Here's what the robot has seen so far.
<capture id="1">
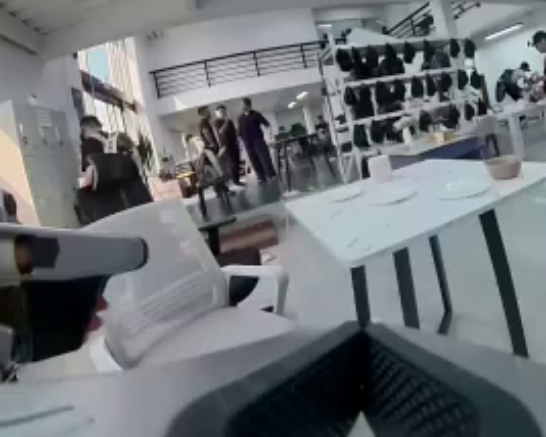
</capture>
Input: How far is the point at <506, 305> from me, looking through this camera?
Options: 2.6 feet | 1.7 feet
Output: 2.6 feet
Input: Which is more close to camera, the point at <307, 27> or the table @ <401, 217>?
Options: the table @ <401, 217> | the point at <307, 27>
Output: the table @ <401, 217>
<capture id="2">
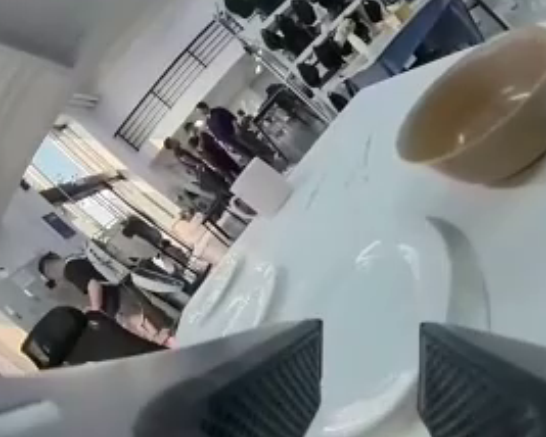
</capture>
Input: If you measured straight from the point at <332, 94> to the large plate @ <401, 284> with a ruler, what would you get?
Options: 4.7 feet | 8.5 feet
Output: 8.5 feet
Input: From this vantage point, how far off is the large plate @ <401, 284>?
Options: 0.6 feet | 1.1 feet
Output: 0.6 feet
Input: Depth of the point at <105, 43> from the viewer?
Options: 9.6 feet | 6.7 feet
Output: 9.6 feet
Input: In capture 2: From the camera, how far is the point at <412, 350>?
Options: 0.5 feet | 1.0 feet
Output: 0.5 feet
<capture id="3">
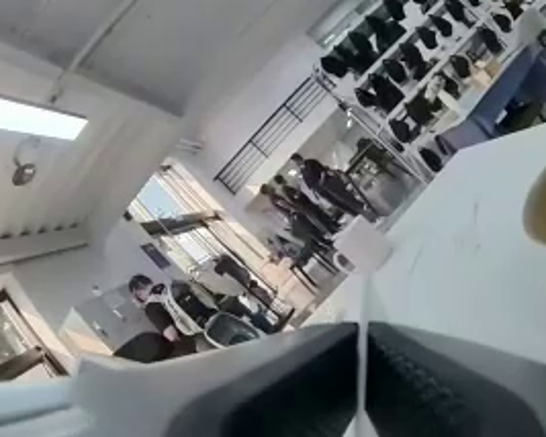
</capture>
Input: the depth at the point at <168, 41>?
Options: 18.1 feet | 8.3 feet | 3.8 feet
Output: 8.3 feet
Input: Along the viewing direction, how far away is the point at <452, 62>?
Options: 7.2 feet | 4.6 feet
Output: 7.2 feet
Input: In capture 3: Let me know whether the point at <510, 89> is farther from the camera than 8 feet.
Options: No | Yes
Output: No
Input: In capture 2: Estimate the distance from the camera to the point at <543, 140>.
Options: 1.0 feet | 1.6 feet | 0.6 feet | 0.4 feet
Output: 0.4 feet
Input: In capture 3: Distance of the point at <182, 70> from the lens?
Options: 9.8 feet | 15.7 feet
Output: 9.8 feet
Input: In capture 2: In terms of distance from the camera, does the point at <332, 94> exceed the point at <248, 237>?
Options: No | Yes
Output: Yes
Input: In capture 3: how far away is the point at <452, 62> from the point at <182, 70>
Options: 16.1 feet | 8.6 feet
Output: 8.6 feet
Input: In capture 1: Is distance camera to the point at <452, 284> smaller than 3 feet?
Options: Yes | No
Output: No
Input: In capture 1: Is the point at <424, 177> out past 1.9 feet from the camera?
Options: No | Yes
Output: Yes
